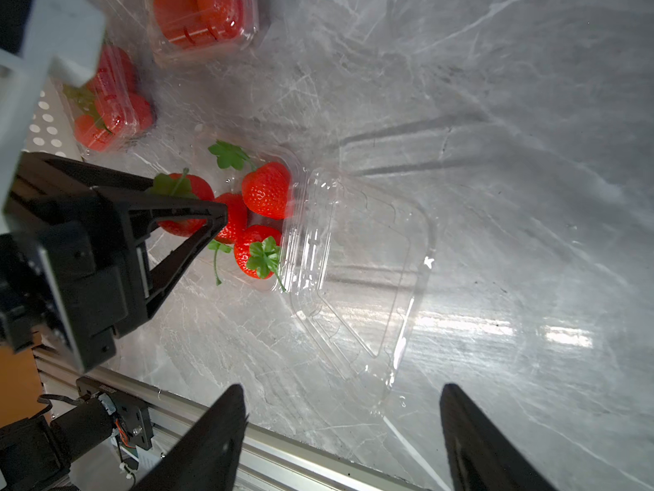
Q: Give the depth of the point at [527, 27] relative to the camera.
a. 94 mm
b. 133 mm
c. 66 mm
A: b. 133 mm
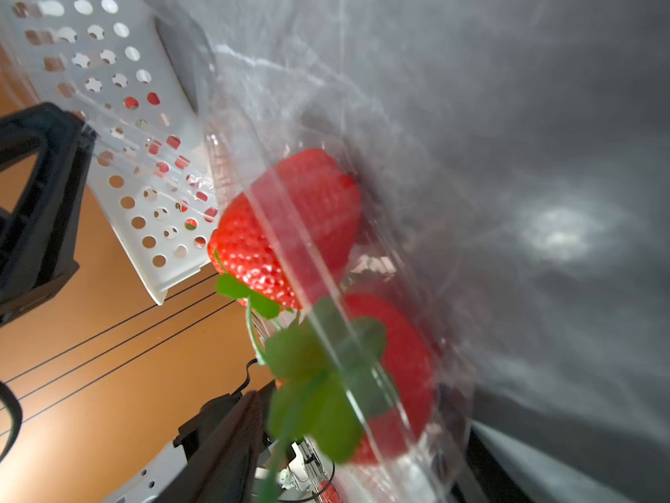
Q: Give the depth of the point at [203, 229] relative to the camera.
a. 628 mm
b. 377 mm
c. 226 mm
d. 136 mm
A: c. 226 mm
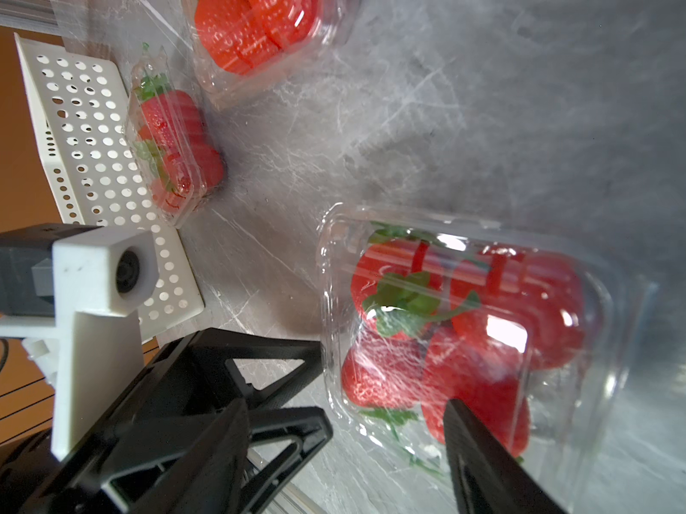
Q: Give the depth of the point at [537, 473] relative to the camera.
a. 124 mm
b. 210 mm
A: a. 124 mm
